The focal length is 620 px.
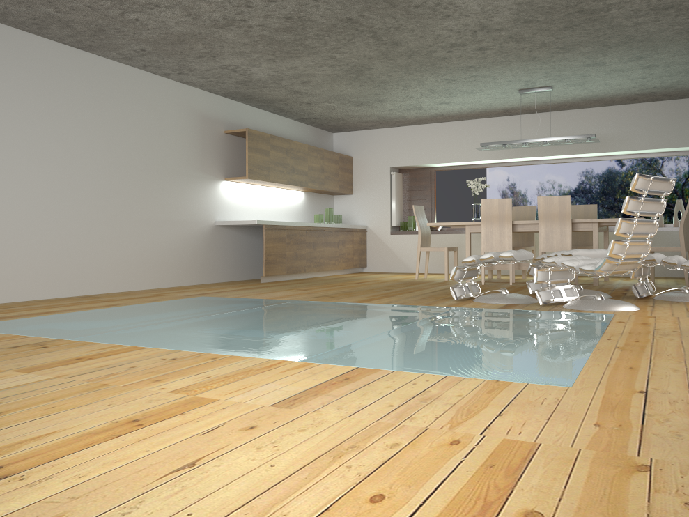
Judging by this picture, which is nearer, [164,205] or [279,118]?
[164,205]

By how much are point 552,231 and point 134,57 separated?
490cm

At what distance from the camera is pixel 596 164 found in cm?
933

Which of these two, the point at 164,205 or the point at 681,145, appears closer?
the point at 164,205

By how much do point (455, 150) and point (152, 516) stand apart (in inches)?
364

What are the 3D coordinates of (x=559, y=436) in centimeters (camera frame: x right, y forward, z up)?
(56, 162, -46)

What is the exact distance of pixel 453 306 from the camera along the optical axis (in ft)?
16.1

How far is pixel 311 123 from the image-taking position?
393 inches

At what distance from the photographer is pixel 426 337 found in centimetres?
330

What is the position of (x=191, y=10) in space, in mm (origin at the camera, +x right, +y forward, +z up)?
(-1276, 5084, 2062)

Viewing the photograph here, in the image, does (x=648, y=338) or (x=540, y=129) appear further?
(x=540, y=129)

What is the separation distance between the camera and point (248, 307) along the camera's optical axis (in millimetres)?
4899

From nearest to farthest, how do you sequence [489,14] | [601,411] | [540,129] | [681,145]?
[601,411] → [489,14] → [681,145] → [540,129]

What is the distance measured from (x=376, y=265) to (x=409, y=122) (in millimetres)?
2451

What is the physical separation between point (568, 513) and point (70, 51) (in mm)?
6245

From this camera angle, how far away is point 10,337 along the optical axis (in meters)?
3.41

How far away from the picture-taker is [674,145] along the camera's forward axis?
8485 mm

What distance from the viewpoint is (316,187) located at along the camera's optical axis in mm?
9583

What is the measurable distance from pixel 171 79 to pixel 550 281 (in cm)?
492

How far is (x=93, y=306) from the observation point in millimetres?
5101

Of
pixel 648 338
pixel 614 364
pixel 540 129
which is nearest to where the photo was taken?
pixel 614 364

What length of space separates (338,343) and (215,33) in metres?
3.75

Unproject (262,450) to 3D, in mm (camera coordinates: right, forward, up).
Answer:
(-200, 1529, -471)
